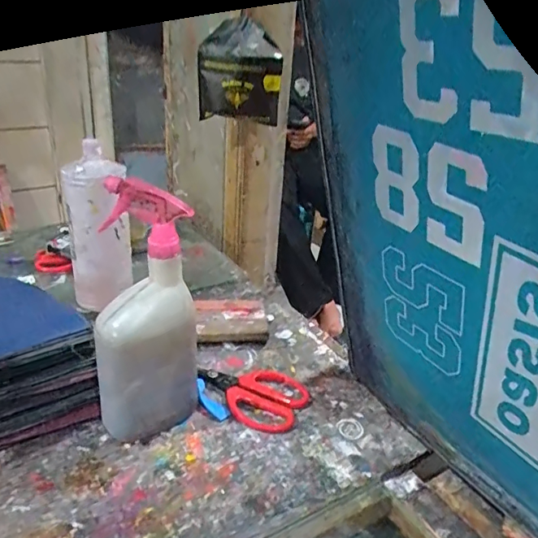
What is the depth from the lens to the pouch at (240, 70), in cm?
83.9
